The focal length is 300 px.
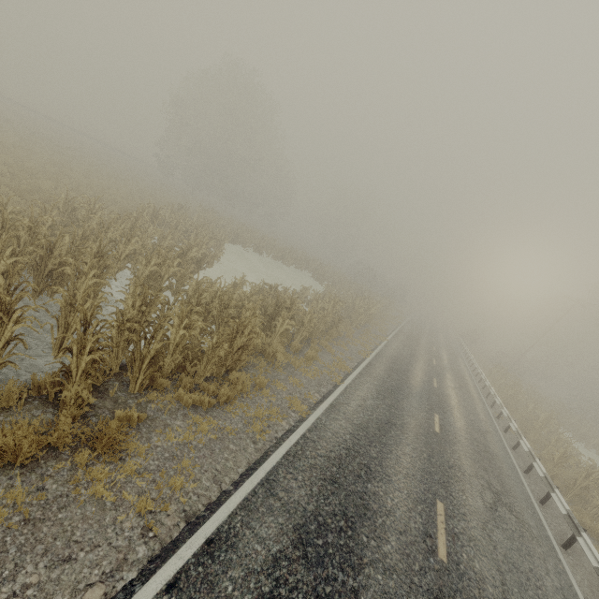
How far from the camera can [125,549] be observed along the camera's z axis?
3793mm

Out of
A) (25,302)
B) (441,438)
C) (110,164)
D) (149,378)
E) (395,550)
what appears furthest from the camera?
(110,164)

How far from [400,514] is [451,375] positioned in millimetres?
17187

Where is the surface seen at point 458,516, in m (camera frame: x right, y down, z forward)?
(3.85, 5.26, 7.27)

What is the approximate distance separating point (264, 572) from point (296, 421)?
3.79 metres

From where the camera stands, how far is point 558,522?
1012cm

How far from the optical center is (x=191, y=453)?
217 inches

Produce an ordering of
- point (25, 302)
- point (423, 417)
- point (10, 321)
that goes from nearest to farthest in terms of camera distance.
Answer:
point (10, 321), point (25, 302), point (423, 417)

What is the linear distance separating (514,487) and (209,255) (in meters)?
16.2

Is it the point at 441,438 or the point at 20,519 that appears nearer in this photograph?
the point at 20,519

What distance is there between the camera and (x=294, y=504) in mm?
5383

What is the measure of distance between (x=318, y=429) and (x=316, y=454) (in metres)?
0.97

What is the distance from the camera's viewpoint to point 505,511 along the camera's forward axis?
8.62 meters

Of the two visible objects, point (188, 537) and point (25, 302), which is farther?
point (25, 302)

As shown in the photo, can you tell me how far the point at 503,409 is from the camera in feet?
57.2

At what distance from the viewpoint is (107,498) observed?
13.8ft

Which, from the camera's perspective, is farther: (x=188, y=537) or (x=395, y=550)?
(x=395, y=550)

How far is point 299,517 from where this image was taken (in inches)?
204

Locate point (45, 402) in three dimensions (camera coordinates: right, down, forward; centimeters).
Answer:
(-430, 175, 507)

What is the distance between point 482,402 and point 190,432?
19.4 m

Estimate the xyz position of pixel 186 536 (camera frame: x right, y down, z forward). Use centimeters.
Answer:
(-157, 330, 416)
